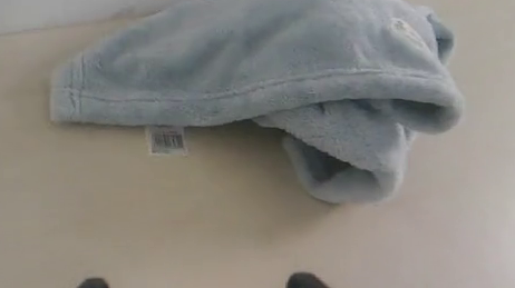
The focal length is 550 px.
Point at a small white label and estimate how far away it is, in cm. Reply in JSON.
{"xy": [167, 139], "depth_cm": 39.7}
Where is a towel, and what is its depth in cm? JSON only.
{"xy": [268, 59], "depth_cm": 37.6}
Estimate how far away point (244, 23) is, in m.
0.388
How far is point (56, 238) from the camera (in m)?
0.329
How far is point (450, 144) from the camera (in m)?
0.477
